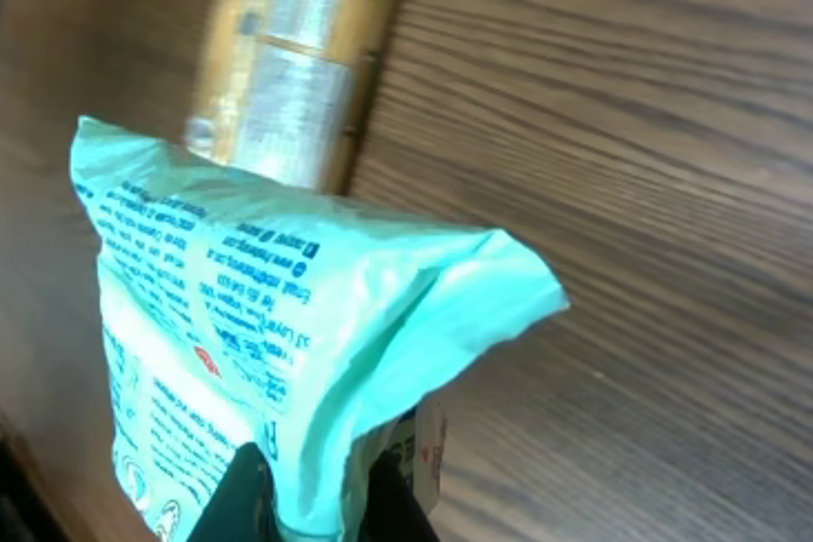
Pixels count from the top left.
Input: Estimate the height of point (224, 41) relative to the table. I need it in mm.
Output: 29 mm
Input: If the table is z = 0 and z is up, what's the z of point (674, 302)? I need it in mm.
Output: 0 mm
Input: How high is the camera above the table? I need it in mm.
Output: 210 mm
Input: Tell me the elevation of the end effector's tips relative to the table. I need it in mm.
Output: 140 mm
